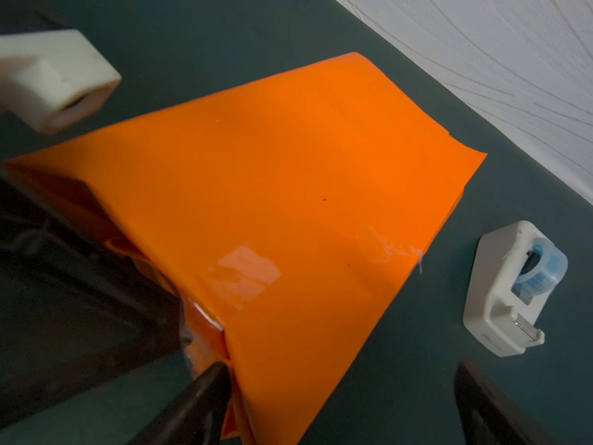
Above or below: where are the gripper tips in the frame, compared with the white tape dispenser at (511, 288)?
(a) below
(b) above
a
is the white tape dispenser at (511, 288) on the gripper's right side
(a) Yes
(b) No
a
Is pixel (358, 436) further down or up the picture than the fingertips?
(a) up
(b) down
b
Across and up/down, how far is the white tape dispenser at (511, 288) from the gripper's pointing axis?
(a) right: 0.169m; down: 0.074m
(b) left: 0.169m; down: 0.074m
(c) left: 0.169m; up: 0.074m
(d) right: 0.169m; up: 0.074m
a
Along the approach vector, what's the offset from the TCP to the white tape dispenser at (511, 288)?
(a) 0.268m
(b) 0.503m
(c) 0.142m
c
